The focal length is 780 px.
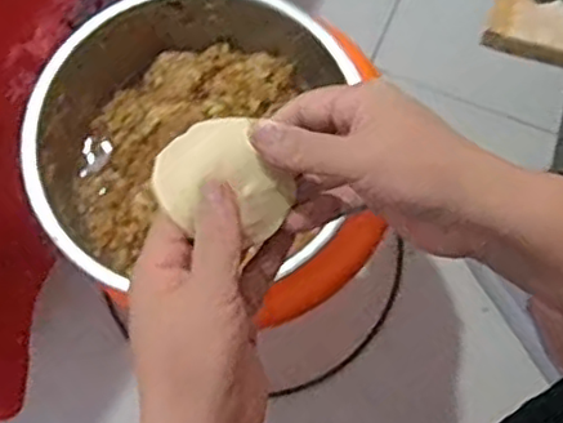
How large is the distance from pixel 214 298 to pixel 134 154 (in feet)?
0.85

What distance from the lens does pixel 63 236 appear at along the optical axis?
1.661 ft

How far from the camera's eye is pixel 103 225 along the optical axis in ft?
1.86

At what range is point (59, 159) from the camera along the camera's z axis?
0.55m

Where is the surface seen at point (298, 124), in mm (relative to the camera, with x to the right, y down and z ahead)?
(8, -43, 376)

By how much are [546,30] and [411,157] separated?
0.10 m

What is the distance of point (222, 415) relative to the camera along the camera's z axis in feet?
1.06

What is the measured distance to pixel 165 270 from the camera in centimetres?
35.1

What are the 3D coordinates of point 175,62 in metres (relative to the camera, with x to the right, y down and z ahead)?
(-0.080, -0.114, 0.584)

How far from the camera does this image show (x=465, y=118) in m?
0.94

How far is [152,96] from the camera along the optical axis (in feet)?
1.89

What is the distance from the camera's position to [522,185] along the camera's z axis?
343mm

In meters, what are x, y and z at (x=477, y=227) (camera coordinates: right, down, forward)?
(0.088, 0.007, 0.347)

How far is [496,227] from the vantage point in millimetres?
343
